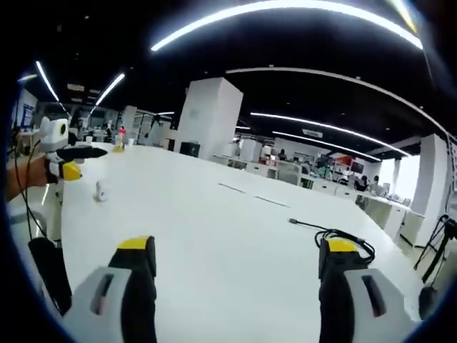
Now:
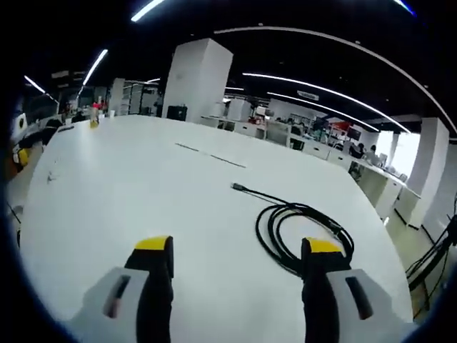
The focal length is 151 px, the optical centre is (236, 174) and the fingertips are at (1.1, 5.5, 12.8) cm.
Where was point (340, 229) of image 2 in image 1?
[363, 242]
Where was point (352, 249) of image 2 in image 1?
[372, 257]
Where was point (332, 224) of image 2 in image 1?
[358, 240]
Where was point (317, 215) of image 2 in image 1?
[346, 235]
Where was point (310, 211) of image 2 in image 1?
[341, 233]
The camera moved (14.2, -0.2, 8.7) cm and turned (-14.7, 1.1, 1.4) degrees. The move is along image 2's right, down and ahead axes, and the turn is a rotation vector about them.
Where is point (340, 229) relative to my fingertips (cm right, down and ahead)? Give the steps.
Same point in image 1: (363, 242)
Lens distortion: too large to triangulate
Depth by eye: about 20.8 cm
Right of the camera: about 18.5 cm
Down from the camera: about 9.8 cm
From the fingertips = (right, down, depth) - fingertips = (18.5, 9.8, 20.8) - (1.1, 5.5, 12.8) = (17.4, 4.3, 8.0) cm
Would closing now pinch that exact spot? no
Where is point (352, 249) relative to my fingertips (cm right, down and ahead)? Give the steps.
Same point in image 1: (372, 257)
Lens distortion: too large to triangulate
Depth by eye: about 16.6 cm
Right of the camera: about 18.6 cm
Down from the camera: about 12.1 cm
From the fingertips = (right, down, depth) - fingertips = (18.6, 12.1, 16.6) - (1.1, 5.5, 12.8) = (17.5, 6.6, 3.8) cm
Would closing now pinch that exact spot? no
